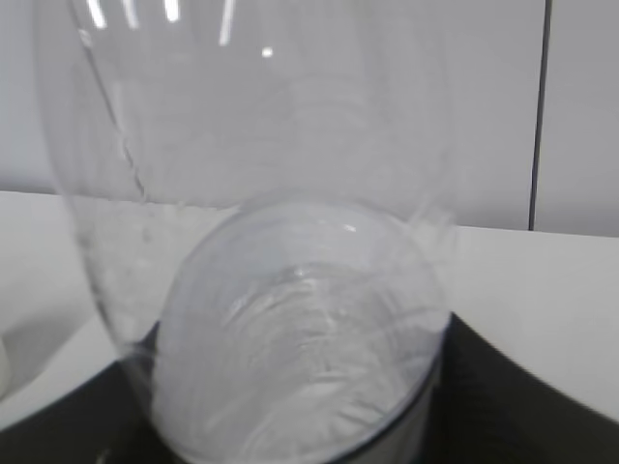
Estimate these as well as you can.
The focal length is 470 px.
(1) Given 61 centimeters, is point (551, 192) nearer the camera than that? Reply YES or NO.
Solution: YES
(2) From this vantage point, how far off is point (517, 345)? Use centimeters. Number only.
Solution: 28.7
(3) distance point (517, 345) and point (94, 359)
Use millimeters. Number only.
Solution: 289
